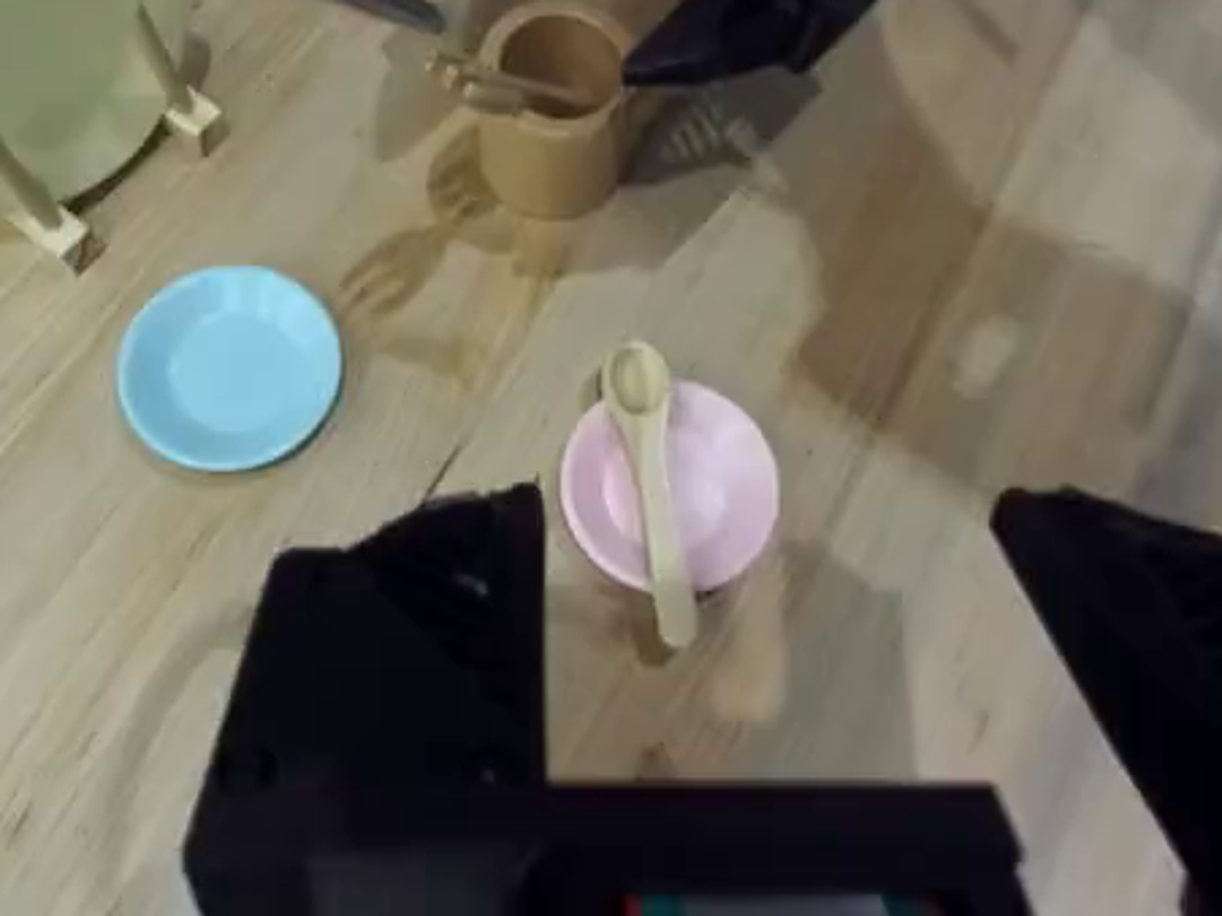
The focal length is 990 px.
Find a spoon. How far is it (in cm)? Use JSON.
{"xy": [646, 483], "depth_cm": 35.2}
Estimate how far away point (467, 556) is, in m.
0.143
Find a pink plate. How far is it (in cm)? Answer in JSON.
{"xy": [708, 483], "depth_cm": 35.9}
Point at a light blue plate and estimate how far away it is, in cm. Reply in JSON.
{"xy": [234, 369], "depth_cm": 36.2}
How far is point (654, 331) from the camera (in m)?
0.382
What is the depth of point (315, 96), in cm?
40.2
